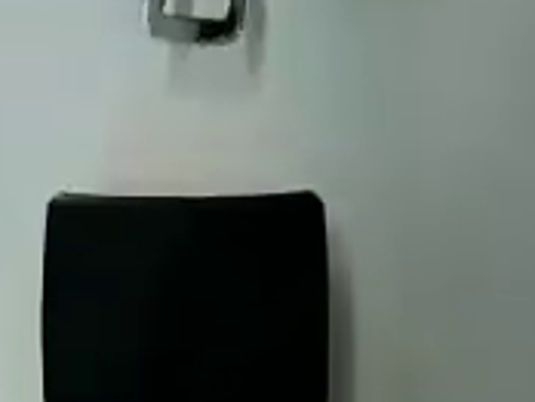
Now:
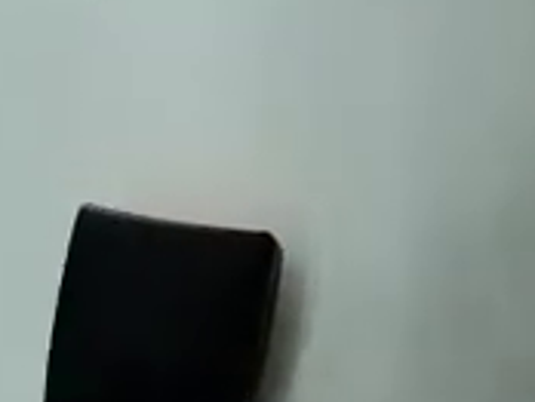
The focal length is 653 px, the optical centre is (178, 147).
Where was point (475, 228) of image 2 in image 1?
[16, 81]
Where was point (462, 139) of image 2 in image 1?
out of view
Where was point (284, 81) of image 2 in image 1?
out of view
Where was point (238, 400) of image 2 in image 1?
out of view
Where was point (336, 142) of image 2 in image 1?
out of view
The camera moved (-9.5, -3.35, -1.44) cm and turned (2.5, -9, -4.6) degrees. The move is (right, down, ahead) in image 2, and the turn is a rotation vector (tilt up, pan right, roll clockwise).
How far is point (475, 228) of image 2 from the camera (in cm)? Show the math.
Match in image 1: (16, 81)
Lens distortion: too large to triangulate
Depth ≈ 16.7 cm
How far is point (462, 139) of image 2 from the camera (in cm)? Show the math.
Match in image 1: out of view, so can't triangulate
Depth ≈ 17.6 cm
